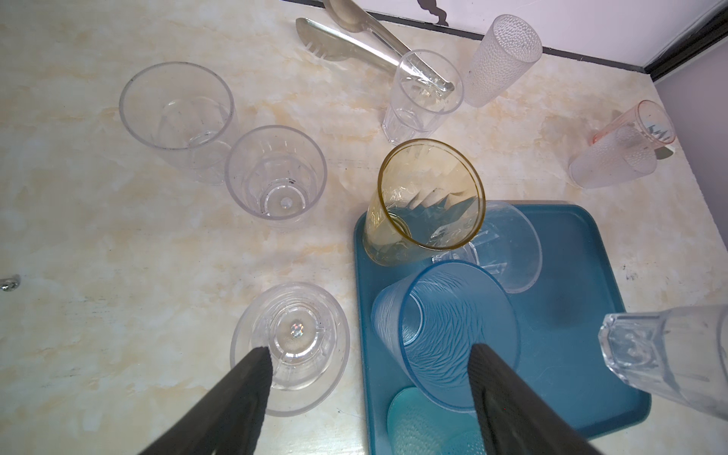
1. Do I correct left or right to get aligned with the tray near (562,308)? Answer in JSON.
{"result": "right"}
2. if the hand moves 40 centimetres straight ahead, does it still fall short of the tray
Answer in JSON.
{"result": false}
